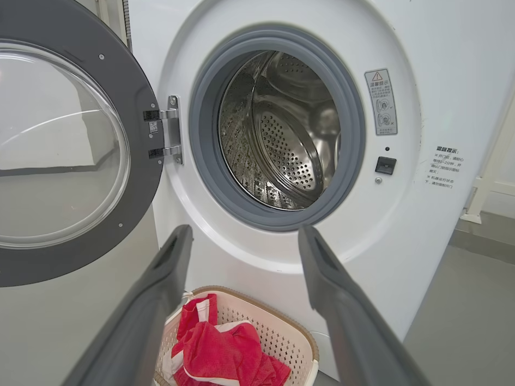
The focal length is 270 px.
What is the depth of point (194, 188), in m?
0.608
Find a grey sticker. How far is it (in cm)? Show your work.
Position in the image: (379, 81)
Edge pixels: (376, 70), (388, 134)
Size in pixels = √((388 - 376)² + (134 - 70)²) = 65 px
Actual size ≈ 8.2 cm
Depth = focal length × actual size / size in pixels = 270 × 8.2 / 65 = 34.1 cm
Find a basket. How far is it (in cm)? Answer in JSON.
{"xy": [289, 344], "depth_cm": 54.3}
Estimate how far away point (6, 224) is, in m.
0.425
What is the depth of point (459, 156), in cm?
29.7
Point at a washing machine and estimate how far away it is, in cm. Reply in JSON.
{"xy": [294, 109], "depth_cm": 77.7}
